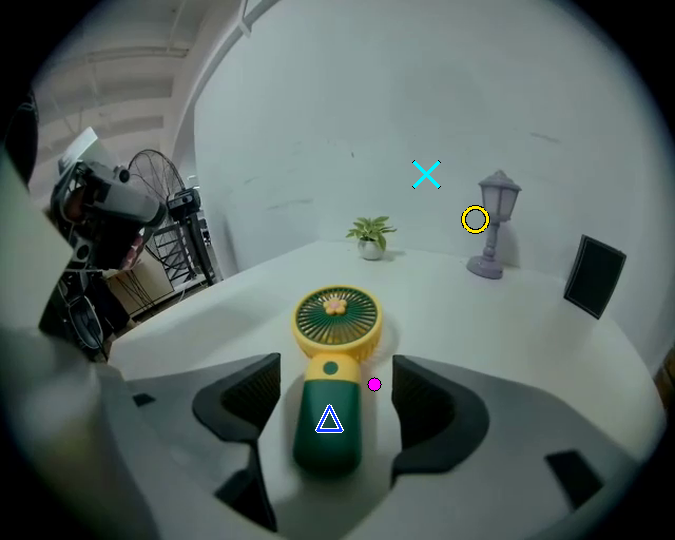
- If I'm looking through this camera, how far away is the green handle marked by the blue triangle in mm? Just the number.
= 75
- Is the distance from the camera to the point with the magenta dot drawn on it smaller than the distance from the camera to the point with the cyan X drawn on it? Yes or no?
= yes
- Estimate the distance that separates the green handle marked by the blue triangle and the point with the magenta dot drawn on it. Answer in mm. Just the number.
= 48
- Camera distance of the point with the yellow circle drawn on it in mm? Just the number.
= 272
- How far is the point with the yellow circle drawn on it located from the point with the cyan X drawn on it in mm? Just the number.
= 147
